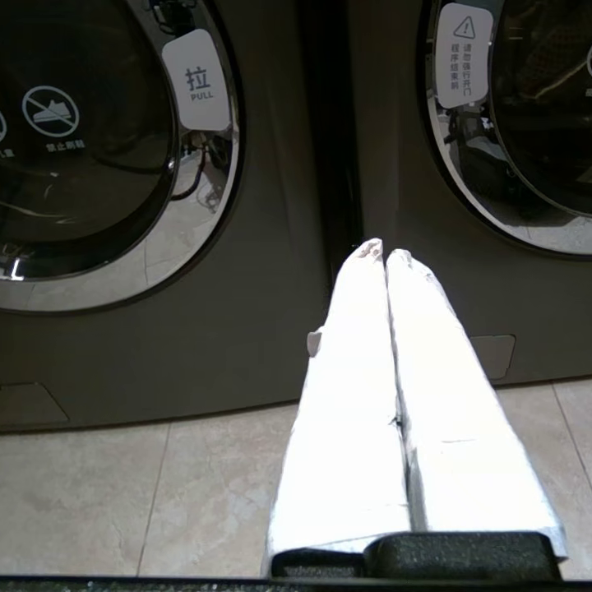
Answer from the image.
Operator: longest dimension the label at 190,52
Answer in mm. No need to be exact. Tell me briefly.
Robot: Best guess, 94 millimeters.
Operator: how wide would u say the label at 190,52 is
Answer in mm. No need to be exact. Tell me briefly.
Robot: Somewhere near 53 millimeters.
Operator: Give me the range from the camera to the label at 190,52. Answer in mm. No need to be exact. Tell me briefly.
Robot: 524 millimeters, roughly.
